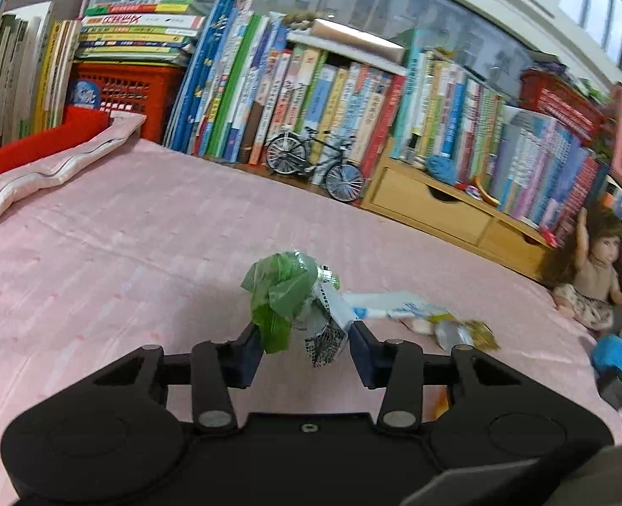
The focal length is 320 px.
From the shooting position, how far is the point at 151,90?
41.6 centimetres

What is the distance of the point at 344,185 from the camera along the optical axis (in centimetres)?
52.7

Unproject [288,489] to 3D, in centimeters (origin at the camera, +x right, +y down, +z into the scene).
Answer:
(-0.4, 3.9, 4.1)

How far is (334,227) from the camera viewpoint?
41.7cm

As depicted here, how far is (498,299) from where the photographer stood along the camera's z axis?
1.332 ft

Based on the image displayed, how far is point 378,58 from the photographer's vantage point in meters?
0.44

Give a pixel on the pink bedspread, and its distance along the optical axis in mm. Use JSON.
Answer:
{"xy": [121, 247], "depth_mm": 241}

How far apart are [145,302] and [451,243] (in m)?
0.52

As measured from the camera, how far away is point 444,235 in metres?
0.55

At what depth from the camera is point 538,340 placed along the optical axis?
34.5cm

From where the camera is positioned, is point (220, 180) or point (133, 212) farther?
point (220, 180)

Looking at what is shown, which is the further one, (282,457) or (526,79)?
(526,79)

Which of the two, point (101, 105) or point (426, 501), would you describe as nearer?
point (426, 501)

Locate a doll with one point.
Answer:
(589, 277)

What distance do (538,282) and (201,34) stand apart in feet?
2.70

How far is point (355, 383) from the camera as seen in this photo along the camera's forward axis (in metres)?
0.21

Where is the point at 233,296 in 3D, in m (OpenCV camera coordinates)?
(-0.061, 0.034, 0.245)

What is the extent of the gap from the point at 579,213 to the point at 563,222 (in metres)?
0.08

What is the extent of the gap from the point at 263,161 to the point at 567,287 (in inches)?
26.07
